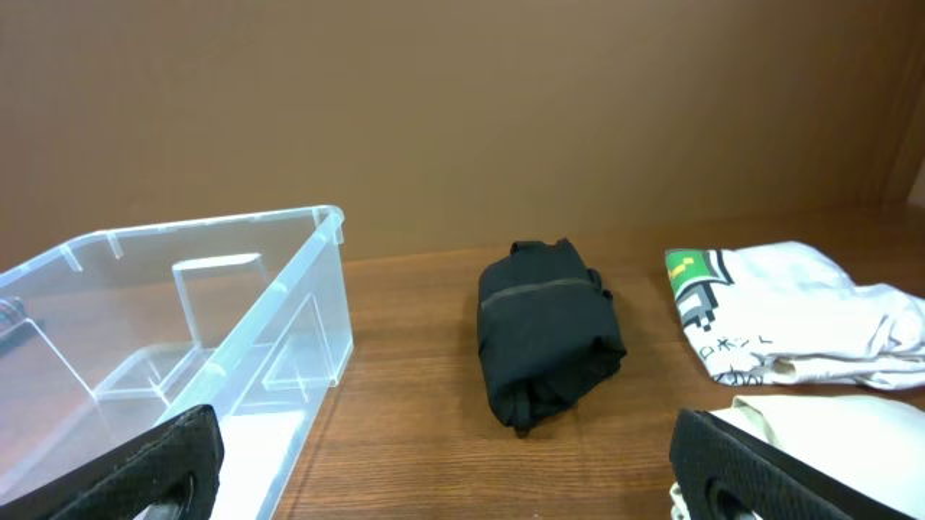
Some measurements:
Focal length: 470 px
Which way along the image's horizontal axis does the cloth seen at (551, 344) need to go to meet the smooth white garment seen at (853, 434)? Reply with left or right.
Answer: right
Which direction in the image, down or up, should the smooth white garment seen at (853, 434) be moved toward the cloth seen at (551, 344)?
Answer: up
